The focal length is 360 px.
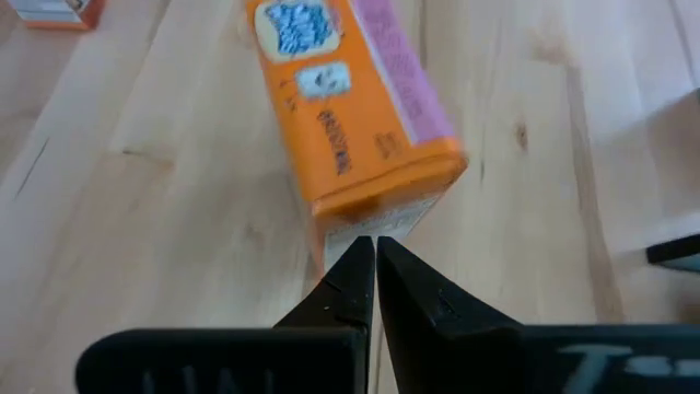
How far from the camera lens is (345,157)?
87mm

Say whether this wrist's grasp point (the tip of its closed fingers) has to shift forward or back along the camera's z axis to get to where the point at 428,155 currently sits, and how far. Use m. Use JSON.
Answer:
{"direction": "back", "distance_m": 0.022}

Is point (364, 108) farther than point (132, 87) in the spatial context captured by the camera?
No

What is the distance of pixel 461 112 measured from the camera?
242 millimetres

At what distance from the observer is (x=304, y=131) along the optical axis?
0.291 ft

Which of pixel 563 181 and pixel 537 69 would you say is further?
pixel 537 69

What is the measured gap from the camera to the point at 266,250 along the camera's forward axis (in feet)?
0.650

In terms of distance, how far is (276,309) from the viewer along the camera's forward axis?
0.188 m

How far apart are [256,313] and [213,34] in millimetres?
190

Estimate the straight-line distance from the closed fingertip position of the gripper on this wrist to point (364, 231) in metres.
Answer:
0.009

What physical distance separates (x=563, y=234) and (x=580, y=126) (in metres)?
0.083

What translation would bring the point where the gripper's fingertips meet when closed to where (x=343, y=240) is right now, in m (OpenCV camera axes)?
(-0.011, -0.005, 0.003)

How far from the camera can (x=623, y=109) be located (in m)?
0.254

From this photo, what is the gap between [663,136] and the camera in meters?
0.248

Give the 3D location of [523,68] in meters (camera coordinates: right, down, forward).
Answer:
(0.130, -0.093, 0.260)

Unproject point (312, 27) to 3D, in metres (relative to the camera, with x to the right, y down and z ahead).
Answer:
(-0.009, -0.046, 0.099)

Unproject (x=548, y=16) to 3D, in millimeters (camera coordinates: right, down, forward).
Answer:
(161, -142, 282)

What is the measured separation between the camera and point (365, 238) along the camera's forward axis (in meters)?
0.104

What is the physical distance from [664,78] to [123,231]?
0.386 meters

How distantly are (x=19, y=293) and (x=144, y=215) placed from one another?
0.225ft

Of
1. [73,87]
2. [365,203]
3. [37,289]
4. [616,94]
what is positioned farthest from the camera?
[616,94]

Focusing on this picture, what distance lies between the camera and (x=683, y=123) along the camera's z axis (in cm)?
25.4

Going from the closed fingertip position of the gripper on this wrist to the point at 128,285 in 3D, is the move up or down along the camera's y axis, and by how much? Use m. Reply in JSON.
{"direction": "down", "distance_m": 0.028}

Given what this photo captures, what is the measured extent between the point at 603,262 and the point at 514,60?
15.1 cm

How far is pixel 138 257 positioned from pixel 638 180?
1.017 ft

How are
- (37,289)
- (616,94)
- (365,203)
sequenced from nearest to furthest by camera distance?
1. (365,203)
2. (37,289)
3. (616,94)
